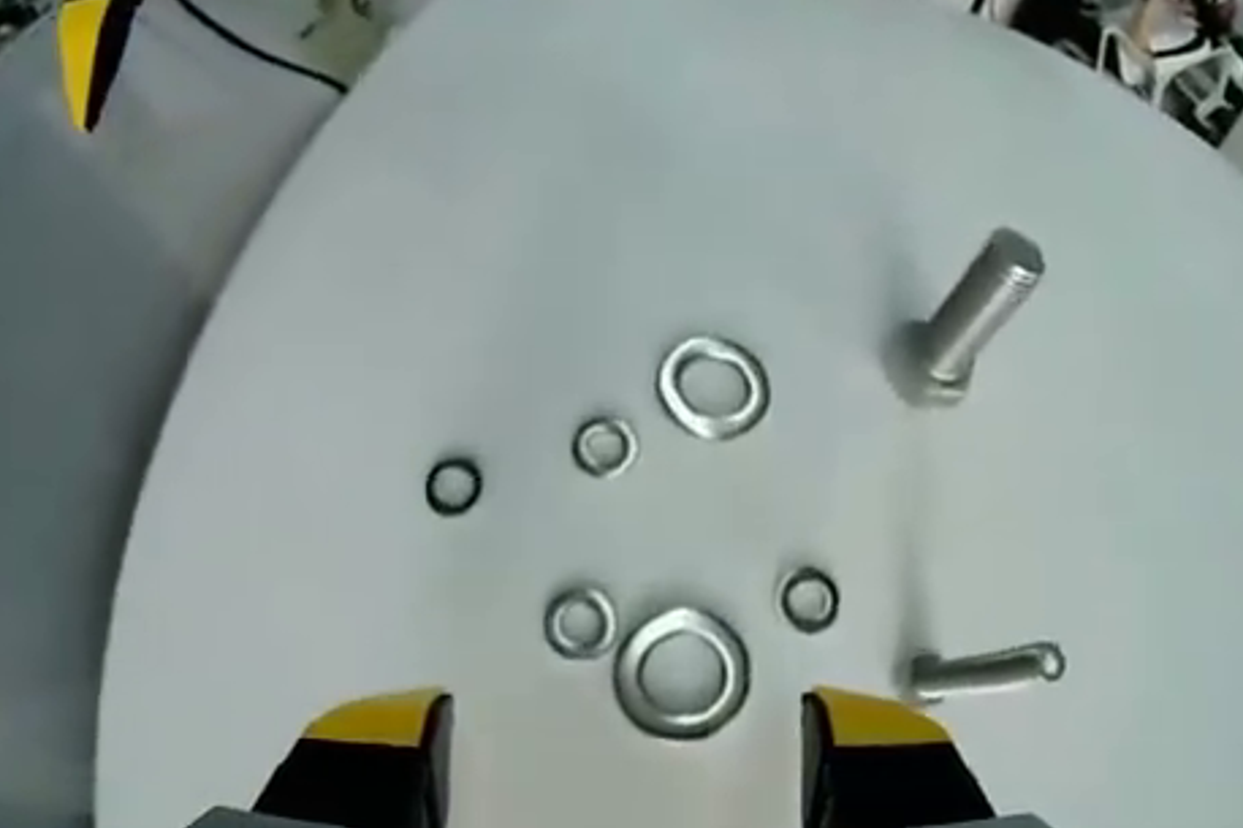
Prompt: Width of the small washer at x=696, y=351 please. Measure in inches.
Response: Approximately 1.4 inches

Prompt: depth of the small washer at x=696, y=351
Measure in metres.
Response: Approximately 0.181 metres

